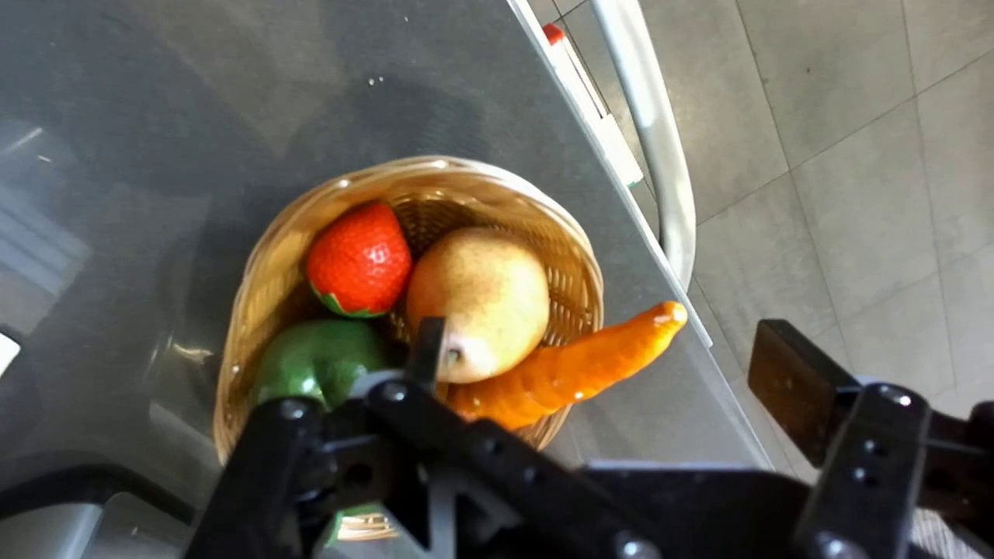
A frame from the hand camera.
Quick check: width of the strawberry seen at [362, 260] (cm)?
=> 4 cm
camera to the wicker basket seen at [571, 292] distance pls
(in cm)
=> 25 cm
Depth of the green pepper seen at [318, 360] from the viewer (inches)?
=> 9 in
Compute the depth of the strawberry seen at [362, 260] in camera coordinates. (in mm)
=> 220 mm
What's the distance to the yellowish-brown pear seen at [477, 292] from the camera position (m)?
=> 0.22 m
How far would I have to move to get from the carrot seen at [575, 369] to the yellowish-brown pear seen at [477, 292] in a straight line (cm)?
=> 5 cm
